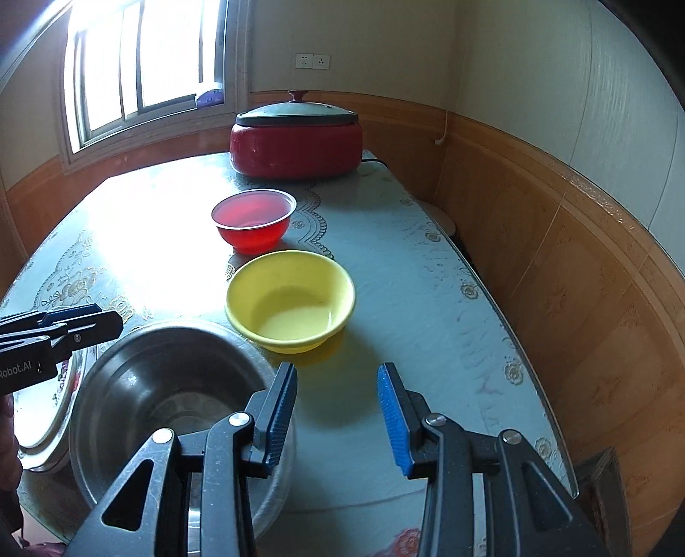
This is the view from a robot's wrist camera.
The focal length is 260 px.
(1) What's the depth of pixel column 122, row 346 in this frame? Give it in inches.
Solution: Estimated at 6.1 in.
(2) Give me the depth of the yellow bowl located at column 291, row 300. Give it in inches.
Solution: Approximately 10.6 in.
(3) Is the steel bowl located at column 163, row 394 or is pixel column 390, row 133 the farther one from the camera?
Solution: That would be pixel column 390, row 133.
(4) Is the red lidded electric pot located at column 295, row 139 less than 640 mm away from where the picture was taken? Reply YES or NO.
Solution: YES
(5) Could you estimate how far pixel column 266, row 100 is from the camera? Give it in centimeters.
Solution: Looks like 101.1 cm.
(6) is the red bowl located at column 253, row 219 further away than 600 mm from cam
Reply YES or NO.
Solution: NO
